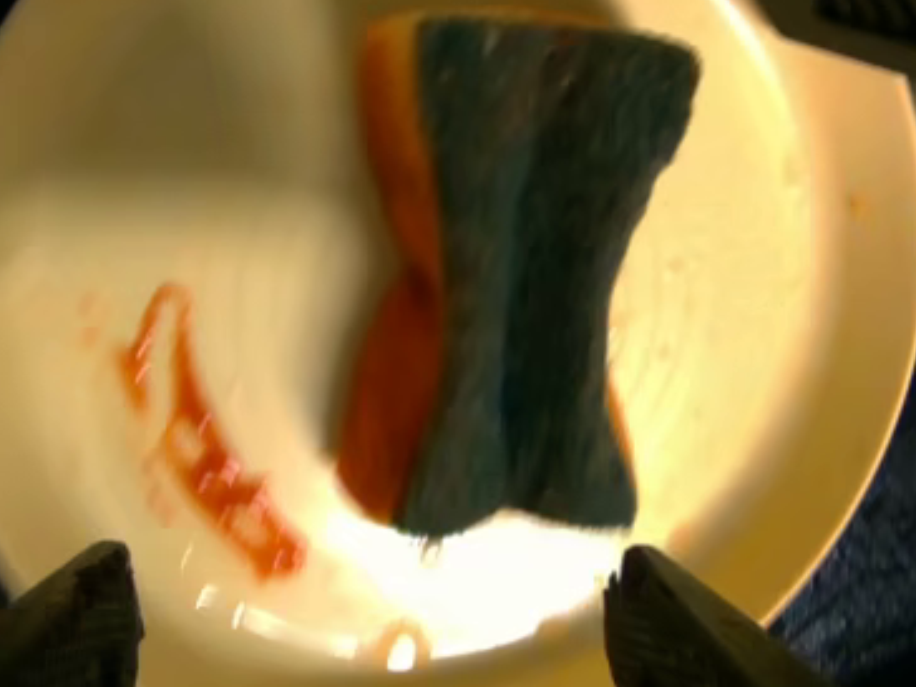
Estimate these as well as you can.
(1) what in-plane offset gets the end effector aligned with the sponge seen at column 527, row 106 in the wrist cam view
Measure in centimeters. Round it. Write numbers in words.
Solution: right by two centimetres, then up by four centimetres
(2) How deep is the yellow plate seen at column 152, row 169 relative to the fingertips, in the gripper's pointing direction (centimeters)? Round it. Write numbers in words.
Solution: seven centimetres
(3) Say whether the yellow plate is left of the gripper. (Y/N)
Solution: Y
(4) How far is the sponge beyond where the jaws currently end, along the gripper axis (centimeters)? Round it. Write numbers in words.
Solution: six centimetres
